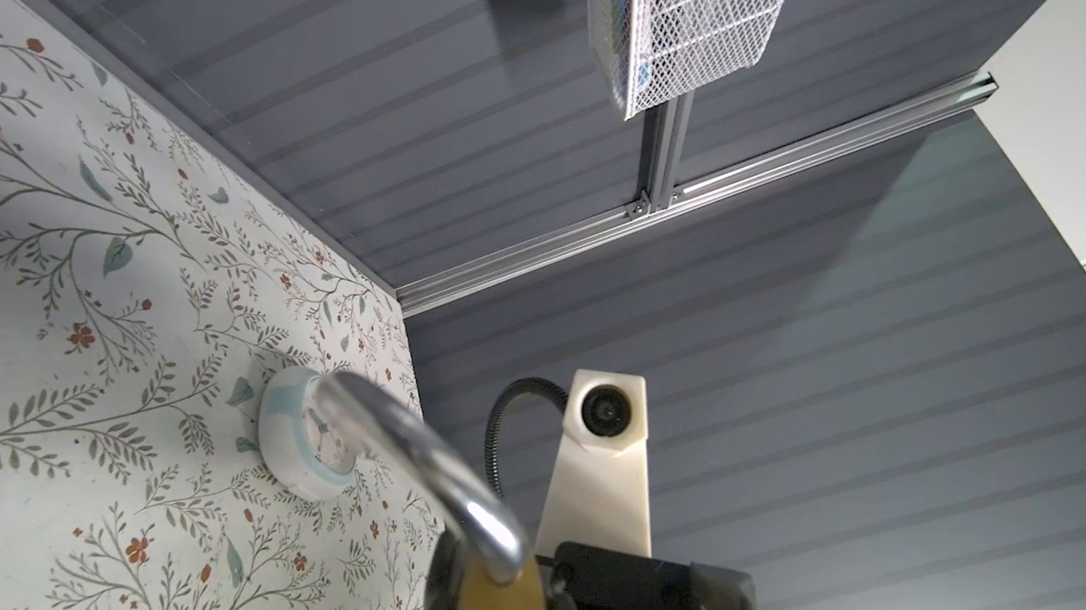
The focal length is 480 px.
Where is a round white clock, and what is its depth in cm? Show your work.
Position in the image: (289, 432)
Endpoints: (271, 378), (335, 498)
Span in the image = √((335 − 271)² + (498 − 378)²) = 136 px
Actual span ≈ 10.7 cm
Distance from the camera = focal length × actual span / span in the image = 480 × 10.7 / 136 = 37.8 cm
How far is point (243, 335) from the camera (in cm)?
39.0
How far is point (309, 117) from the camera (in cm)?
47.0
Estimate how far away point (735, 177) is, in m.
0.745
